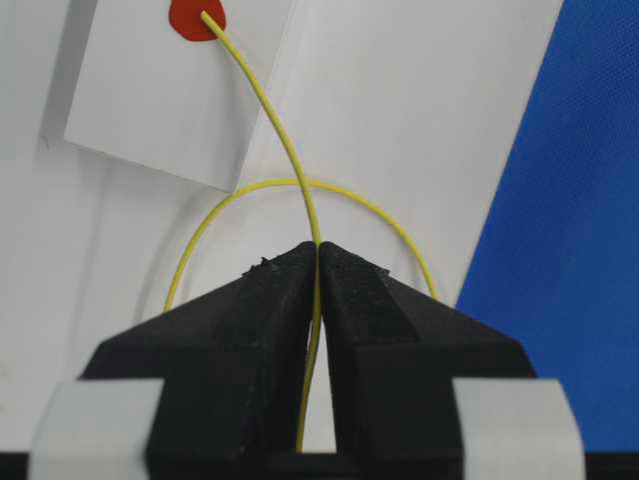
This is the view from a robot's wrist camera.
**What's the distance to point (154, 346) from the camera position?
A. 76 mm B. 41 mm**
A

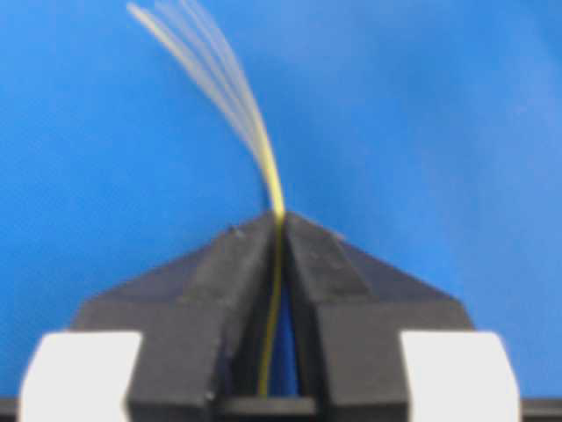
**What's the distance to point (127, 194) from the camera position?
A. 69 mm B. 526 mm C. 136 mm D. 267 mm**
C

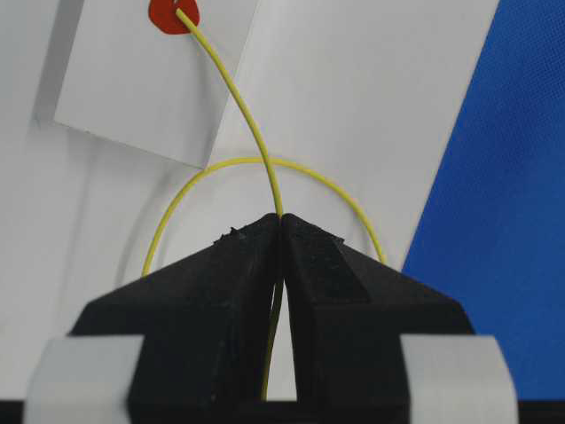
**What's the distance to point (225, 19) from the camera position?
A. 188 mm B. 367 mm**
A

